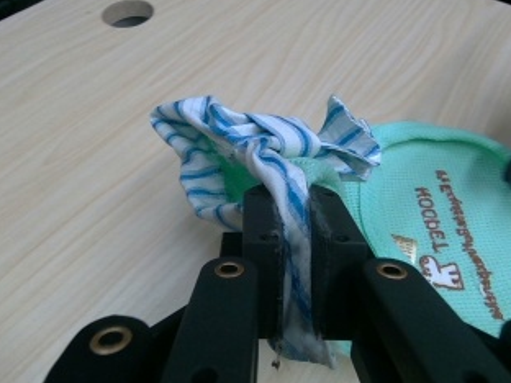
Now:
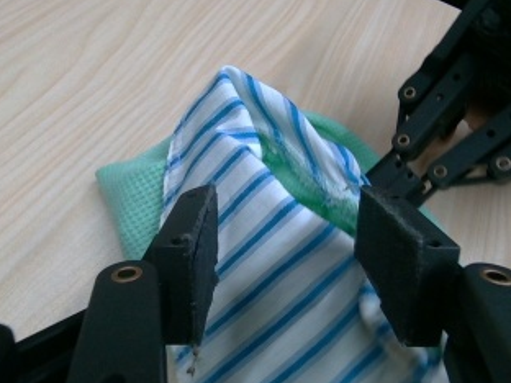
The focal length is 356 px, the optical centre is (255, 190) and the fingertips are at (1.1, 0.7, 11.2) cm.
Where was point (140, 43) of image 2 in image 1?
[286, 81]
